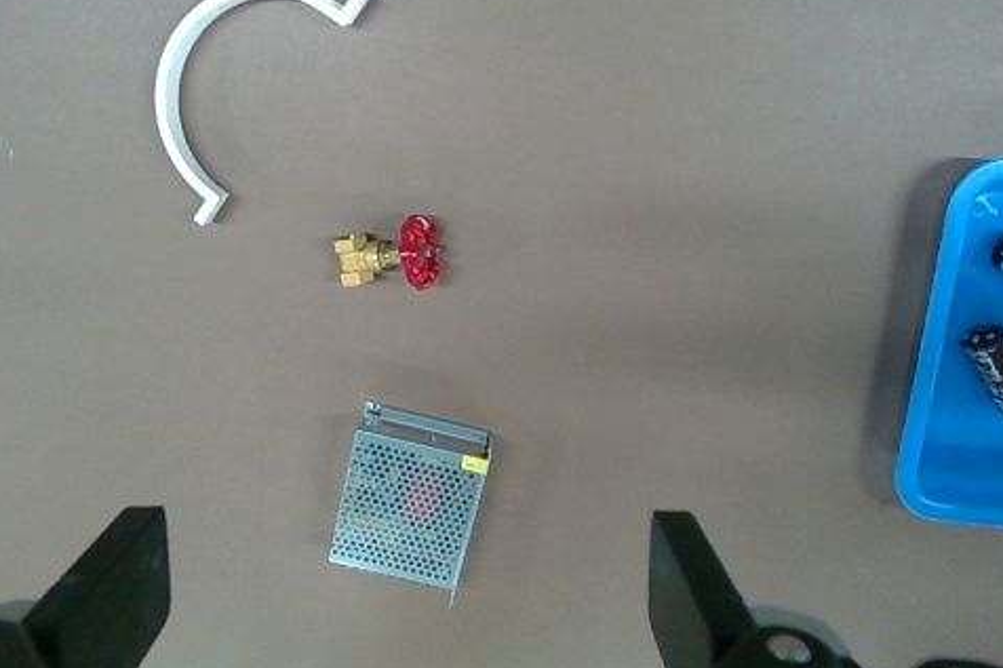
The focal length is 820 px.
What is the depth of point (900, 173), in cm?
56.8
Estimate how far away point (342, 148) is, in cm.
58.2
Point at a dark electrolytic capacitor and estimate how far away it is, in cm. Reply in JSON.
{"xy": [993, 355], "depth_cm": 56.1}
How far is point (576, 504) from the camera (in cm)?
63.0
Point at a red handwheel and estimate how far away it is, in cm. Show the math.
Location: (418, 247)
Edge pixels: (421, 215), (421, 289)
Size in the image = 289 − 215 = 74 px
Actual size ≈ 5.1 cm
Distance from the camera = focal length × actual size ÷ size in the image = 820 × 5.1 ÷ 74 = 56.5 cm
